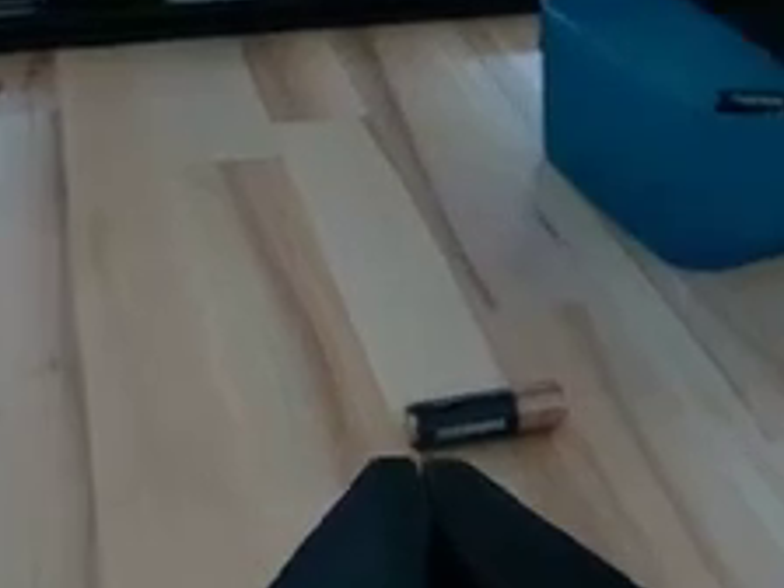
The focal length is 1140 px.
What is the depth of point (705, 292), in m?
0.41
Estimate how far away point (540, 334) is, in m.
0.39
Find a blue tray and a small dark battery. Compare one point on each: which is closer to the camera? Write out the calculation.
Blue tray: at (733, 187), depth ≈ 41.5 cm
Small dark battery: at (491, 414), depth ≈ 34.2 cm
Comparison: 34.2 < 41.5
Answer: small dark battery
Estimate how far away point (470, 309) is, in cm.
40.3
